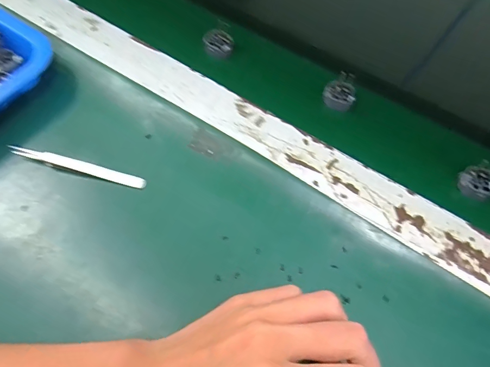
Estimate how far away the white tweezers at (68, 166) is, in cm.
31.6
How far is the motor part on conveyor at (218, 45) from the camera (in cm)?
40.5
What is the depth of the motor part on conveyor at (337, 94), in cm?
37.6
